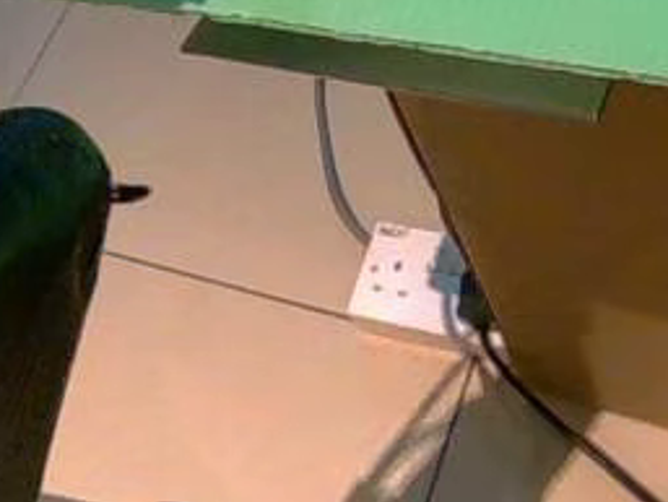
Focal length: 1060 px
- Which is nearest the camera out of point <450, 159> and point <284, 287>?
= point <450, 159>
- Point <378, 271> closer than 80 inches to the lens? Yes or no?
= yes
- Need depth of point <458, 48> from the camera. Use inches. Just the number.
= 8.0
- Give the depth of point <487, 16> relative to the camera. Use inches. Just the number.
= 8.0
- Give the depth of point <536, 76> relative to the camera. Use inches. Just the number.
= 9.5
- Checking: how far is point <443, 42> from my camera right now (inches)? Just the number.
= 8.0
